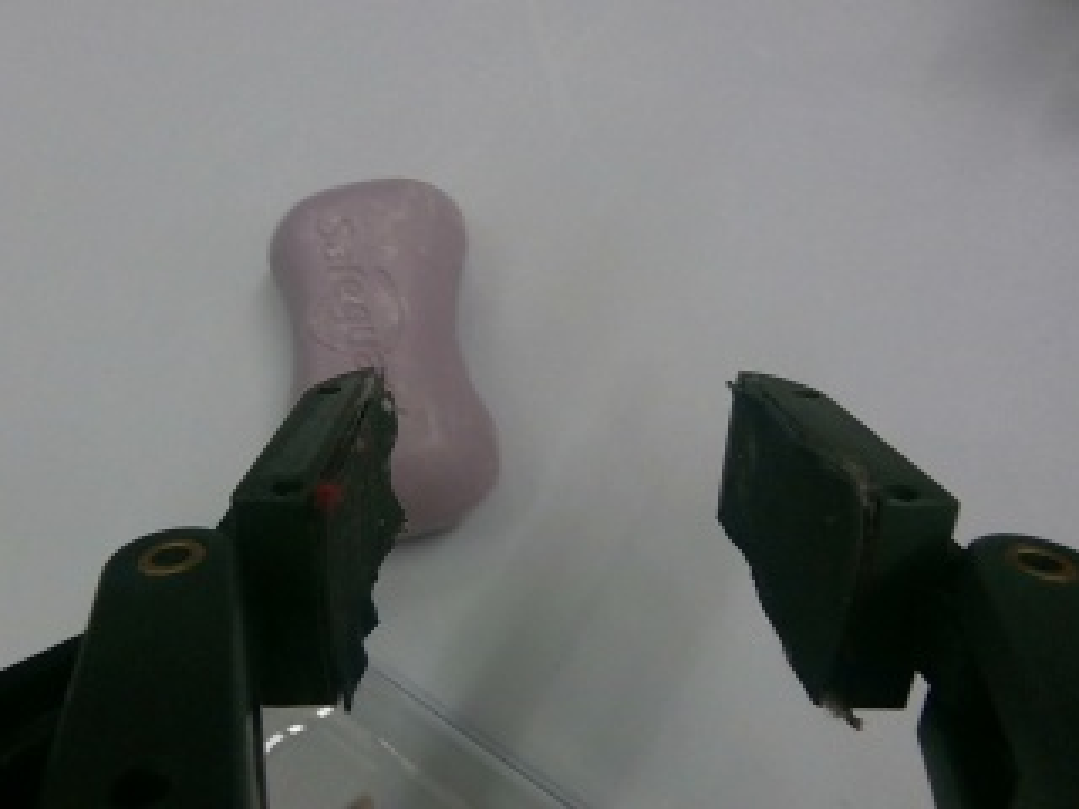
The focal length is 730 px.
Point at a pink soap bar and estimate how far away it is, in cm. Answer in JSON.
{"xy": [369, 241], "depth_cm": 17.3}
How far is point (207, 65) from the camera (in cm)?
24.6
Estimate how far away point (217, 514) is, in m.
0.186
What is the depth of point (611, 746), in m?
0.156
